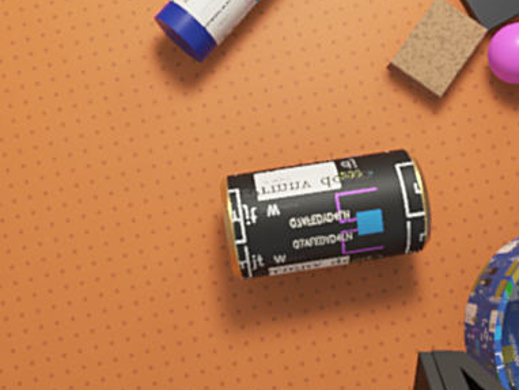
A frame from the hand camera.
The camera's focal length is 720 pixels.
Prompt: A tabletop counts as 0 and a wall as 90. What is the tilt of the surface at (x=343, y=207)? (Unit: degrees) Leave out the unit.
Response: 1

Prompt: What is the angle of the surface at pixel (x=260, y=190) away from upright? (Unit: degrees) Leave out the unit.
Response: 56

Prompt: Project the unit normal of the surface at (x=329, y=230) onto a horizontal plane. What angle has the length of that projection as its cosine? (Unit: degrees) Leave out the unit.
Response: 69

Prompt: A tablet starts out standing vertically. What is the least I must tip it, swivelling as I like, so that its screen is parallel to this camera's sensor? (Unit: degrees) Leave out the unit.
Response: 85

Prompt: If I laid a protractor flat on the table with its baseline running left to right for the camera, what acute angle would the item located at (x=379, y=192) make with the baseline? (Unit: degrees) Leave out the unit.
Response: 9

